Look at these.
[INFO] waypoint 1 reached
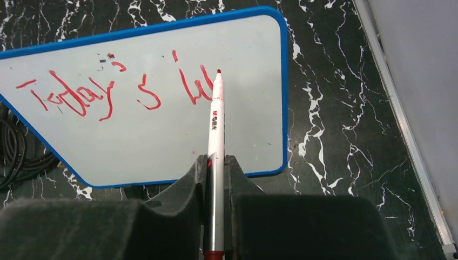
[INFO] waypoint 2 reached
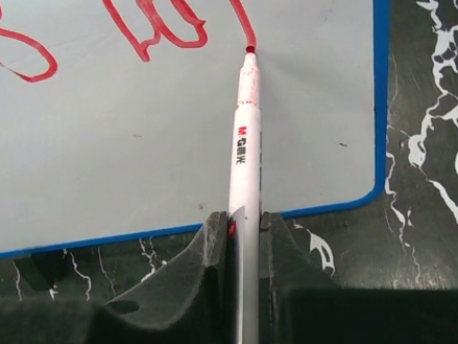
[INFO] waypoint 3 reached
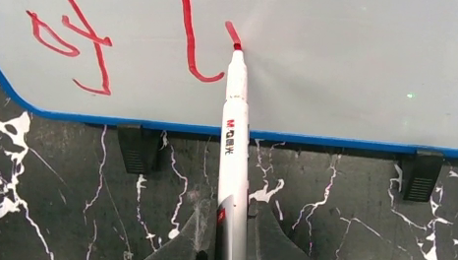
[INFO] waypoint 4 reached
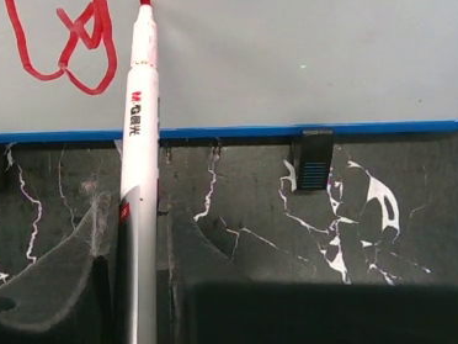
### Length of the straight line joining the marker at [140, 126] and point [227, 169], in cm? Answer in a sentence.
The actual distance between the marker at [140, 126] and point [227, 169] is close to 11.1 centimetres.

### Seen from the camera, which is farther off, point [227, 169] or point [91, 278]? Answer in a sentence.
Between point [227, 169] and point [91, 278], the more distant from the lens is point [227, 169].

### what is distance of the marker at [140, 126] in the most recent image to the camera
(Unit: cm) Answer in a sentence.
Relative to the camera, the marker at [140, 126] in the most recent image sits at a depth of 14.6 centimetres.

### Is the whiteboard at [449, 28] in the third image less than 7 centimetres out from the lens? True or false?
false

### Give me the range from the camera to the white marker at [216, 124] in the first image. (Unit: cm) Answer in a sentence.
The depth of the white marker at [216, 124] in the first image is 14.7 centimetres.

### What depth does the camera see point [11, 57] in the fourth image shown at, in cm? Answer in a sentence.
From where the picture was taken, point [11, 57] in the fourth image shown is about 19.2 centimetres away.

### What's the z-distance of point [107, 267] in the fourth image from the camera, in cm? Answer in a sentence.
Point [107, 267] in the fourth image is at a depth of 9.3 centimetres.

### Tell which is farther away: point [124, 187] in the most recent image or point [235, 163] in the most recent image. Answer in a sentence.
Looking at point [124, 187] in the most recent image and point [235, 163] in the most recent image, the one further back is point [235, 163] in the most recent image.

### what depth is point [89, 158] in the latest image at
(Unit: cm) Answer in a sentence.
In camera coordinates, point [89, 158] in the latest image has a depth of 25.4 centimetres.

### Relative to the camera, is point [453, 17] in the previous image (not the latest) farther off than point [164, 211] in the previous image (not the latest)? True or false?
false

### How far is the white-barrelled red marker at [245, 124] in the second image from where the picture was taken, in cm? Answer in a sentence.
The camera depth at the white-barrelled red marker at [245, 124] in the second image is 15.4 centimetres.

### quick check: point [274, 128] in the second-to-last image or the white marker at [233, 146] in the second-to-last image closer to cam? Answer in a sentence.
The nearer to the camera, of point [274, 128] in the second-to-last image and the white marker at [233, 146] in the second-to-last image, is the white marker at [233, 146] in the second-to-last image.

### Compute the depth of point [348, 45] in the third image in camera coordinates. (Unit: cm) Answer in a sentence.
Along the camera's viewing axis, point [348, 45] in the third image is 16.9 centimetres out.

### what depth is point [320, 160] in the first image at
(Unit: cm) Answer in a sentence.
Point [320, 160] in the first image sits 34.0 centimetres from the camera.

